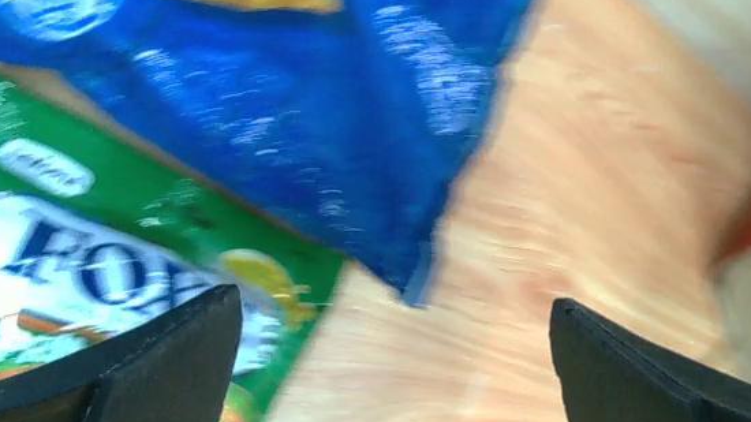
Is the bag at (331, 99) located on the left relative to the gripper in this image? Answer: yes
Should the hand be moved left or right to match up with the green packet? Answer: left
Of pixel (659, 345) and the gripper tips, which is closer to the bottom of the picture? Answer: pixel (659, 345)
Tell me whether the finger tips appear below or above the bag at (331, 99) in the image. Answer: below
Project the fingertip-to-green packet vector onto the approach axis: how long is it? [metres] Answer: 0.020
